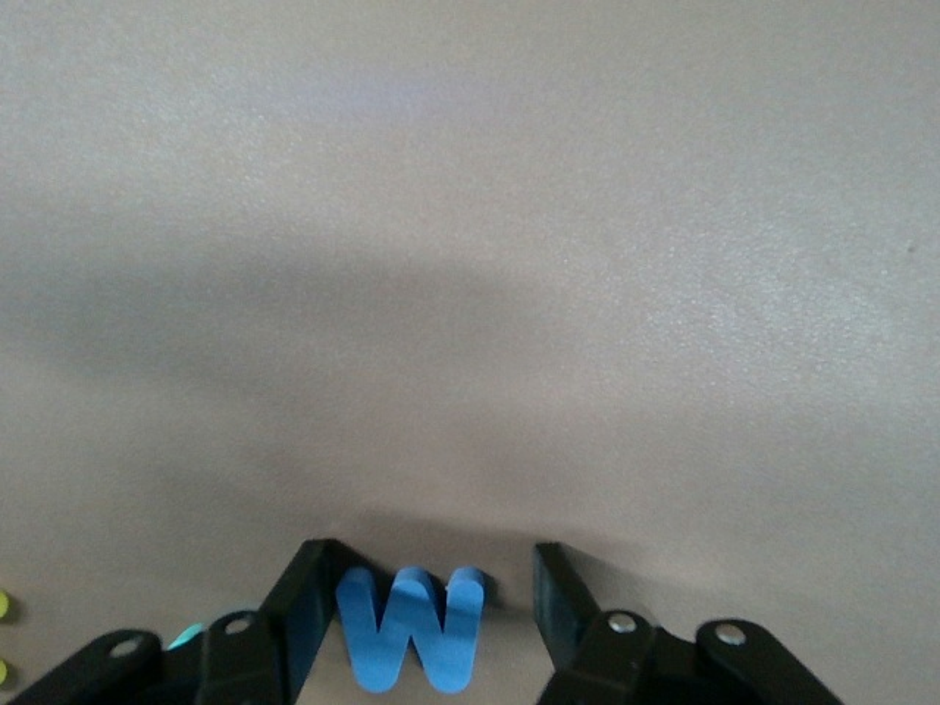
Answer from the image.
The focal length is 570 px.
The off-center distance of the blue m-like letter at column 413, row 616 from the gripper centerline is 5 millimeters left.
